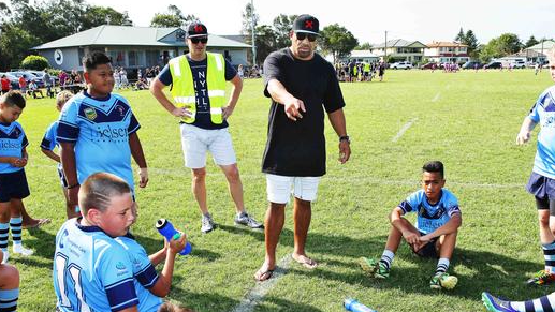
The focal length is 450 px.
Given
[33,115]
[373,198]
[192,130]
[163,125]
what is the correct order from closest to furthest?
[192,130]
[373,198]
[163,125]
[33,115]

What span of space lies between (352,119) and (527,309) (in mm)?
11358

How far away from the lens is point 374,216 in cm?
612

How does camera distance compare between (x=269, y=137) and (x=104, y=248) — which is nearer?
(x=104, y=248)

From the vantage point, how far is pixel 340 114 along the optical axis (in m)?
4.79

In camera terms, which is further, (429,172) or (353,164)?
(353,164)

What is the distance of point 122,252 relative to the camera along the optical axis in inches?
91.4

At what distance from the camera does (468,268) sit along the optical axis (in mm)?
4542

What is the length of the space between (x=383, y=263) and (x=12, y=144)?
14.2 feet

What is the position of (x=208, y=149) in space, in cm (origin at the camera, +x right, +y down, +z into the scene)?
(-90, -8, 592)

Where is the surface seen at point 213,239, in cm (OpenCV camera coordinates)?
(-78, 101, 546)

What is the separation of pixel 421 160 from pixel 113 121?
6.54 metres

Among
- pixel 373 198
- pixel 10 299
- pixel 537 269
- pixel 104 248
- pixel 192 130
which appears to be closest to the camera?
pixel 104 248

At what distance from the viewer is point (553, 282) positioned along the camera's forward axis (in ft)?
13.7

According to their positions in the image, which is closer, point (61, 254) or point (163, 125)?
point (61, 254)

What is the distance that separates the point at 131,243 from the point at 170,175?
6069 mm

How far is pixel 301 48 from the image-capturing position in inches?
166

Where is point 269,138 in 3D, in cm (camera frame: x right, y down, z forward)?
(-7, -17, 447)

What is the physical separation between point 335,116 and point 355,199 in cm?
235

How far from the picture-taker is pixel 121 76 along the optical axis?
36441mm

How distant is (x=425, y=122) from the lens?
13472 millimetres

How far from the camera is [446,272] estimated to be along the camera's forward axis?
4295 mm

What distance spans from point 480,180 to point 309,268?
4.27m
